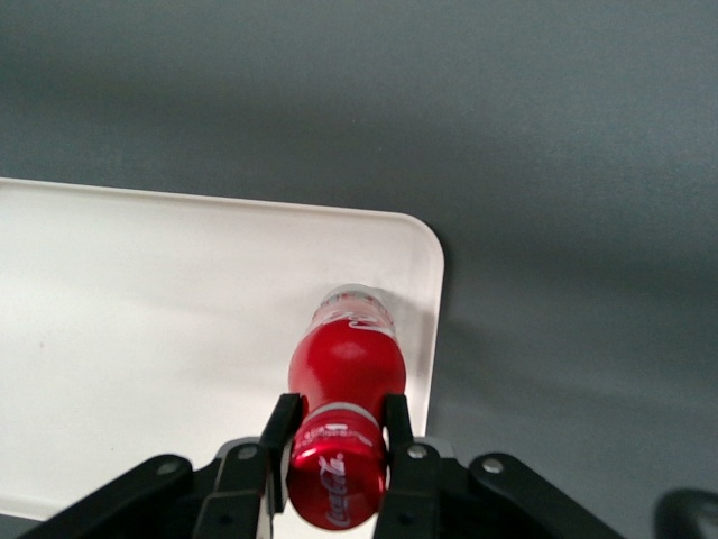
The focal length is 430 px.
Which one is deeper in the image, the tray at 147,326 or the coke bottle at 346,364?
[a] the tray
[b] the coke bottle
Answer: a
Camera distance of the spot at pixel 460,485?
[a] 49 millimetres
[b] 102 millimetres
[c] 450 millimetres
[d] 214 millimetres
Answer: b
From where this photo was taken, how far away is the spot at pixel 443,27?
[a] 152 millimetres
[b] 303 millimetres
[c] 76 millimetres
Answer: b
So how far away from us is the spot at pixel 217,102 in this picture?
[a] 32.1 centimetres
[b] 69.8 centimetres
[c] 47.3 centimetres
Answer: a
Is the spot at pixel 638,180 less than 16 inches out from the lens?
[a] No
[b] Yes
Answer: b
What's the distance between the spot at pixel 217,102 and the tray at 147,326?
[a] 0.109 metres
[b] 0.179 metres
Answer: b
